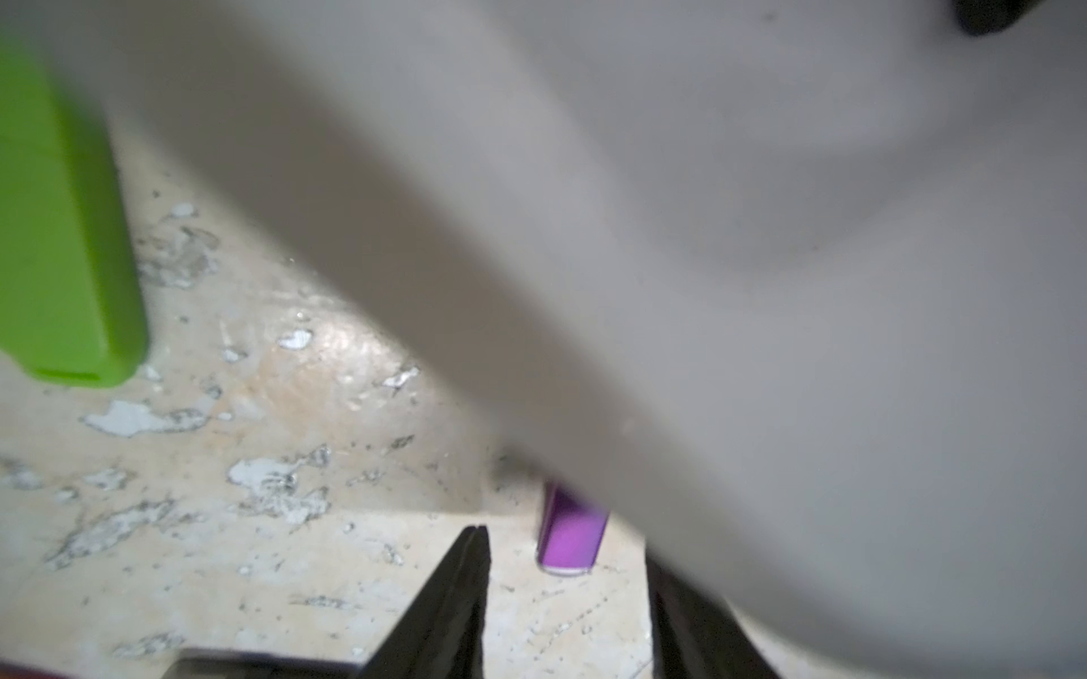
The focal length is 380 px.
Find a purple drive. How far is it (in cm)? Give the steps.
Position in the image: (571, 529)
Edge pixels: (540, 526), (602, 534)
Apparent span = sqrt((602 - 540)**2 + (534 - 526)**2) = 63 px
Real span ~ 1.7 cm
Depth = focal length * real span / apparent span = 380 * 1.7 / 63 = 10.3 cm
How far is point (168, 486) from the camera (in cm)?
9.2
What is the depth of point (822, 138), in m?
0.08
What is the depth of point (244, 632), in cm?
11.3
